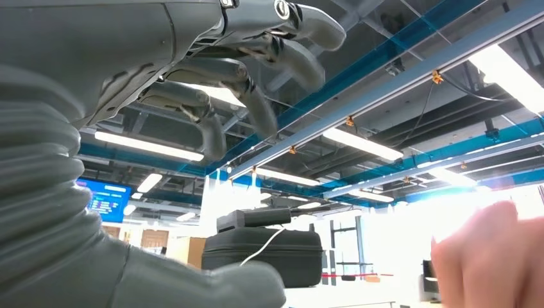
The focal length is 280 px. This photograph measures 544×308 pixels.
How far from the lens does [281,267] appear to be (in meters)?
0.508
